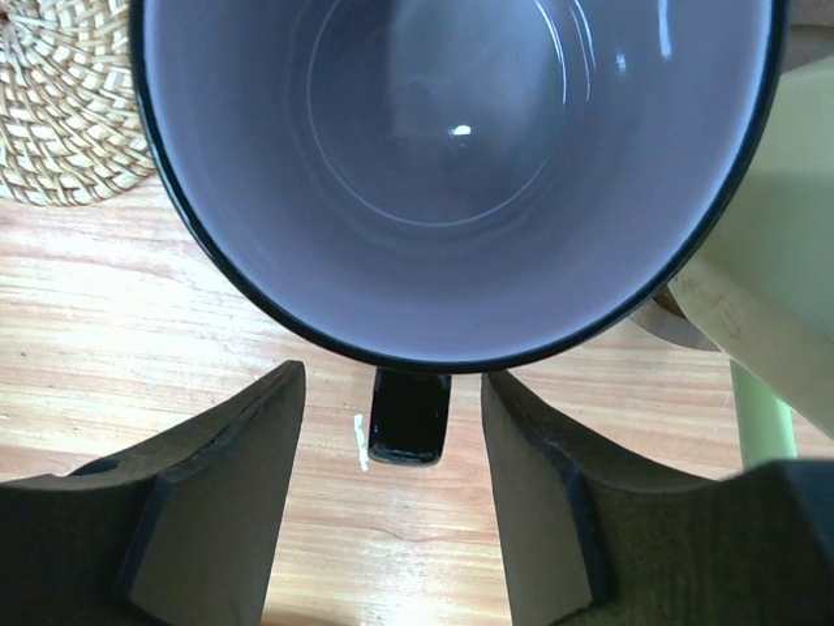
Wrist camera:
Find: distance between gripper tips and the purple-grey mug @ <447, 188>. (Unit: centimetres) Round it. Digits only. 6
